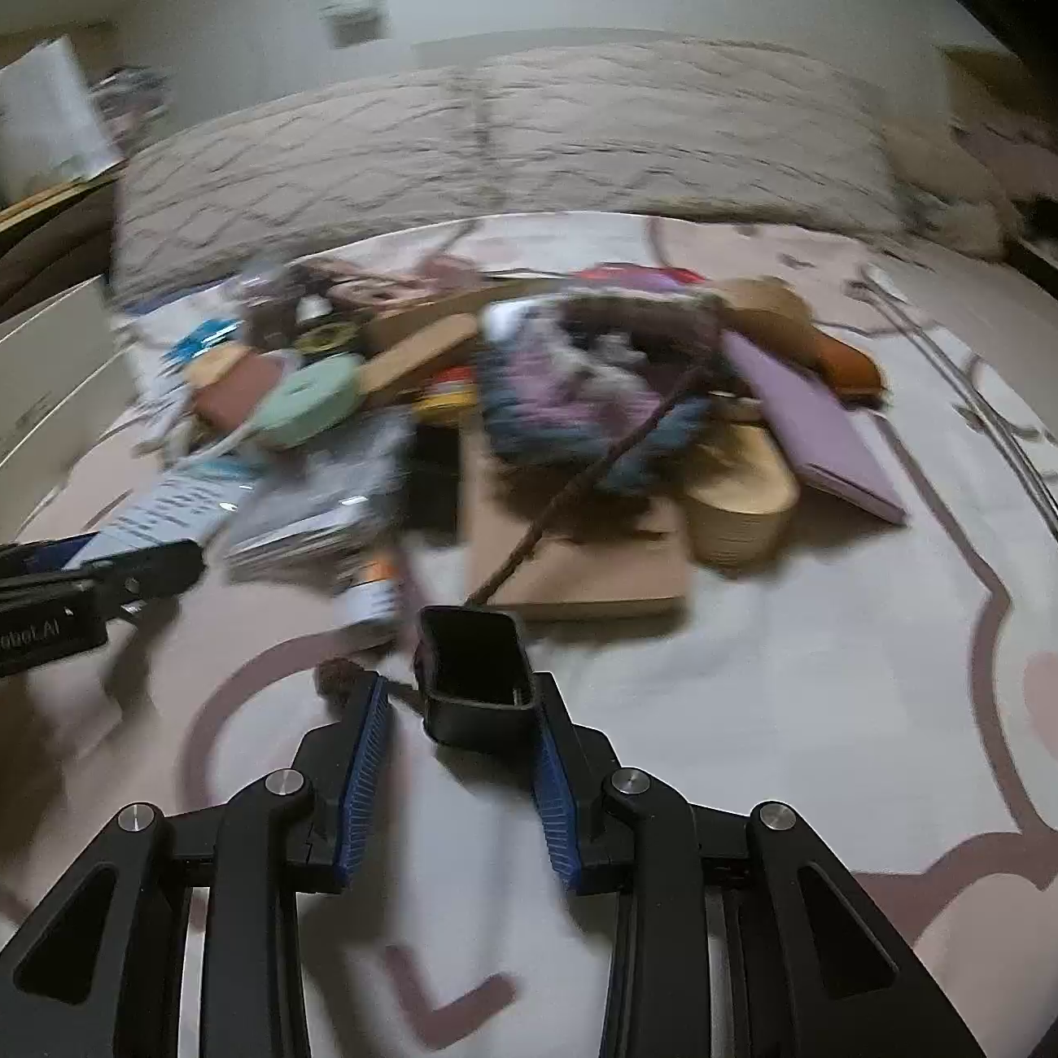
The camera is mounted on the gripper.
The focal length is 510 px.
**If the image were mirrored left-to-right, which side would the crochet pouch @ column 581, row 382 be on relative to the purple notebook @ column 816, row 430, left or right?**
right

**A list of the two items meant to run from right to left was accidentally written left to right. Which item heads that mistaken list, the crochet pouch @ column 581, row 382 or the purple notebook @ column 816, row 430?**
the crochet pouch

